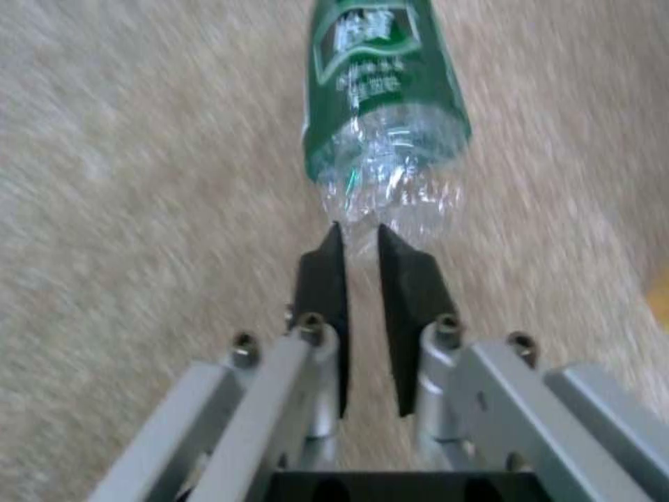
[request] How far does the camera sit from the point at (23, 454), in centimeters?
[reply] 10.5 centimeters
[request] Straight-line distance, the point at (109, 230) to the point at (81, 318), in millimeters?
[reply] 25 millimeters
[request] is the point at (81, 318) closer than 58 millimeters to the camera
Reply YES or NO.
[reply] NO
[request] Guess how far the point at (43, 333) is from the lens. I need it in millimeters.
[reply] 112 millimeters
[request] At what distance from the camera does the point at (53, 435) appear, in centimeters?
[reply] 10.7 centimeters
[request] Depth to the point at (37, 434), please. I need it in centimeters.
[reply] 10.6 centimeters
